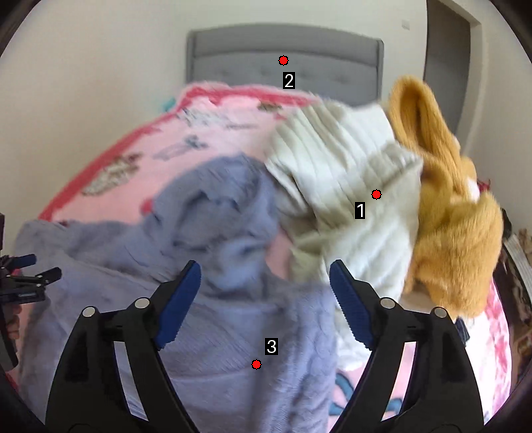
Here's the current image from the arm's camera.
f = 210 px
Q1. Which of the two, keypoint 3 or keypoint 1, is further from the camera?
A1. Keypoint 1.

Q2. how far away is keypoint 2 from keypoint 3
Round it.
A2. 65 inches.

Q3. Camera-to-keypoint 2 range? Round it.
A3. 48 inches.

